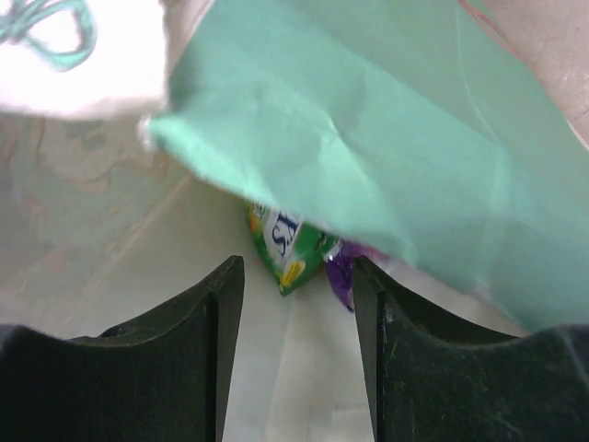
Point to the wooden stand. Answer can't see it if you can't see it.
can't see it

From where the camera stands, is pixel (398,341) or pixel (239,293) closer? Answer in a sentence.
When pixel (398,341) and pixel (239,293) are compared by distance to the camera, the closer is pixel (398,341).

